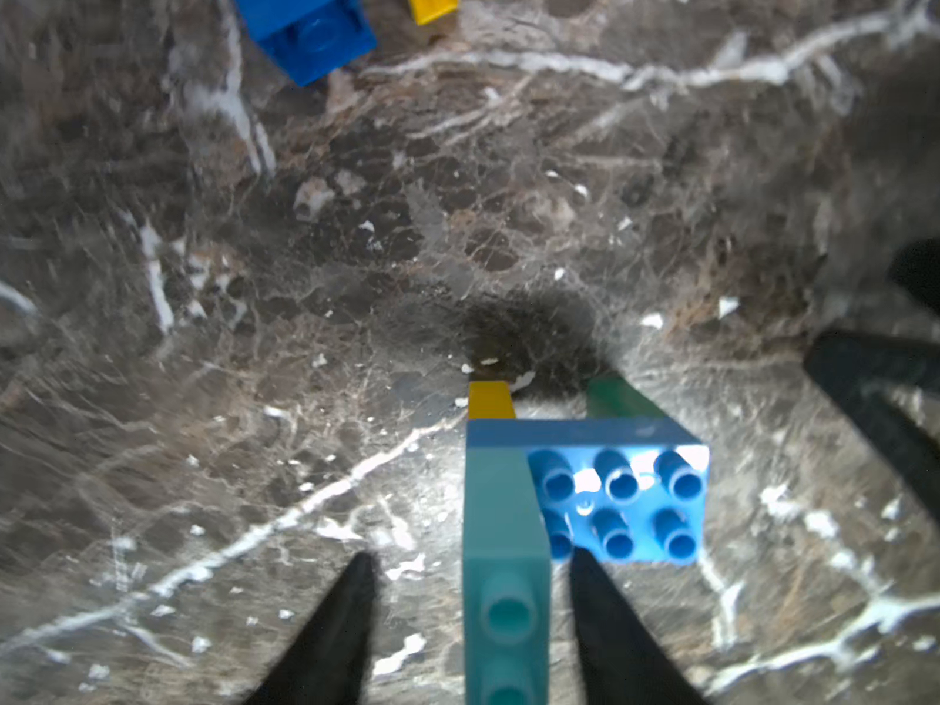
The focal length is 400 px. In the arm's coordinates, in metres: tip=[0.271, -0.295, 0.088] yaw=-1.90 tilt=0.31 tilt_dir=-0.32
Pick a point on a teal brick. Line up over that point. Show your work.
Teal brick: pixel (503, 549)
Where the gripper would land: (466, 565)
Offset right in the image ≈ 0.006 m
Offset up in the image ≈ 0.021 m
Image right, in the arm's axes = (cos(yaw), sin(yaw)) = (cos(-1.90), sin(-1.90)) = (-0.323, -0.946)
Image up, in the arm's axes = (-sin(yaw), cos(yaw)) = (0.946, -0.323)
Move = offset right × image right + offset up × image up = 0.006 × (-0.323, -0.946) + 0.021 × (0.946, -0.323) = (0.018, -0.012) m
New position = tip + move = (0.271, -0.295) + (0.018, -0.012) = (0.289, -0.307) m
Length of the move = √(0.018² + (-0.012)²) = 0.022 m
Lined up before moving (within 0.02 m)? 0.022 ≥ 0.02, so no
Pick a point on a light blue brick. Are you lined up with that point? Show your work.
Light blue brick: pixel (620, 501)
Where the gripper would land: (466, 565)
Offset right in the image ≈ 0.039 m
Offset up in the image ≈ 0.011 m
Image right, in the arm's axes = (cos(yaw), sin(yaw)) = (cos(-1.90), sin(-1.90)) = (-0.323, -0.946)
Image up, in the arm's axes = (-sin(yaw), cos(yaw)) = (0.946, -0.323)
Move = offset right × image right + offset up × image up = 0.039 × (-0.323, -0.946) + 0.011 × (0.946, -0.323) = (-0.002, -0.040) m
New position = tip + move = (0.271, -0.295) + (-0.002, -0.040) = (0.269, -0.335) m
Length of the move = √((-0.002)² + (-0.040)²) = 0.040 m
Lined up (within 0.02 m)? 0.040 ≥ 0.02, so no
